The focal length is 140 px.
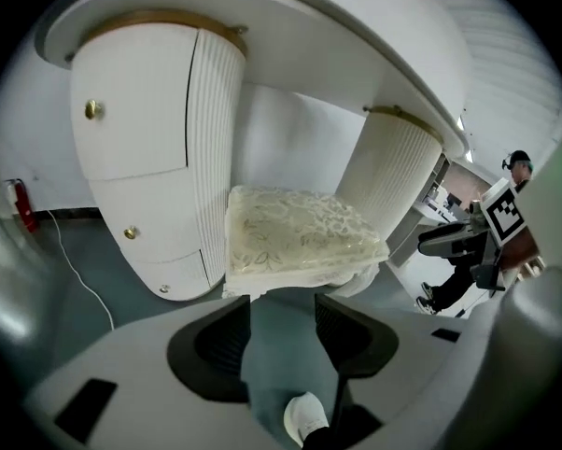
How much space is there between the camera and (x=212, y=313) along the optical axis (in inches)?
2.49

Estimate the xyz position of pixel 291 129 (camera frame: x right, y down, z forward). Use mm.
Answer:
(52, -469, 612)

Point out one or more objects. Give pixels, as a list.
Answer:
- stool (302,239)

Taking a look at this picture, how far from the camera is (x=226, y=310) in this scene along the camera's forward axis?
0.07 m

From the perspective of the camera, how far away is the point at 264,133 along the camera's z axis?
0.61 m

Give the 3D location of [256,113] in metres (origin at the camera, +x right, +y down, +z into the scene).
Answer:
(-0.114, -0.510, 0.542)

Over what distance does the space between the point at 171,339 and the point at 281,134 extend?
0.77m

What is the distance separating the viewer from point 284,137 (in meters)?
0.64

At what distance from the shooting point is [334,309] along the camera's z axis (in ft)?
0.24

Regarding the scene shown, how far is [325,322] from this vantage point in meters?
0.08

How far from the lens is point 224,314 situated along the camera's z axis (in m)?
0.06

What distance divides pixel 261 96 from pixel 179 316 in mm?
748

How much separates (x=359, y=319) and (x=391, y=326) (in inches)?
0.59

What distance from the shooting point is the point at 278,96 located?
1.637 feet

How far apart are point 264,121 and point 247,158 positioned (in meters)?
0.20
